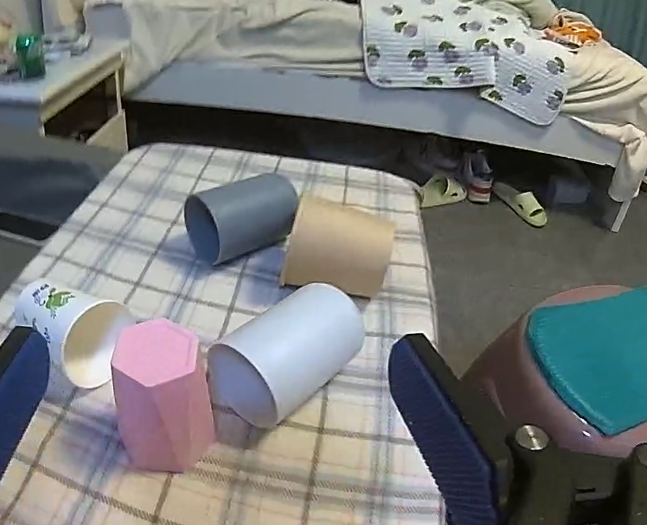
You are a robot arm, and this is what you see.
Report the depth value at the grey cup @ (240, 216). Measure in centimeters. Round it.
44
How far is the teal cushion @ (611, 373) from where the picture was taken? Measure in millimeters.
467
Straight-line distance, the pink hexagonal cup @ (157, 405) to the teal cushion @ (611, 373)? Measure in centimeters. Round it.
48
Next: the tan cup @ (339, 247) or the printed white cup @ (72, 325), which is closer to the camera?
printed white cup
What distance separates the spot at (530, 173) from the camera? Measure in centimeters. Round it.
175
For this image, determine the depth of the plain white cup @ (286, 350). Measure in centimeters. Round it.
31
